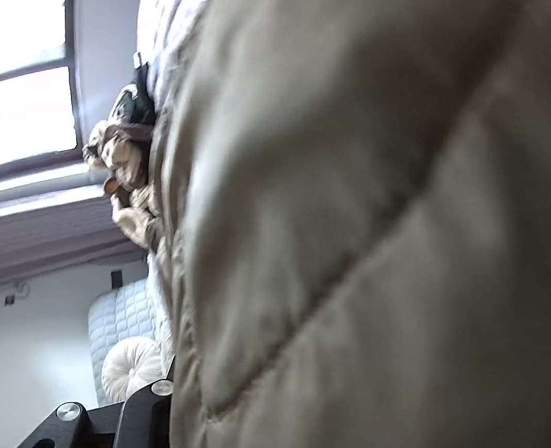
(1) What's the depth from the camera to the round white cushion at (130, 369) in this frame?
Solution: 1175 millimeters
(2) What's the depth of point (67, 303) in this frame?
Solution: 1741 millimeters
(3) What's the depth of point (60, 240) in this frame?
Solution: 1768 millimeters
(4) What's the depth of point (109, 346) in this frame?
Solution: 1377 millimeters
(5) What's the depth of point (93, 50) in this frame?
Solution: 1315 millimeters
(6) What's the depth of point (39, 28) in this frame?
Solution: 1151 millimeters
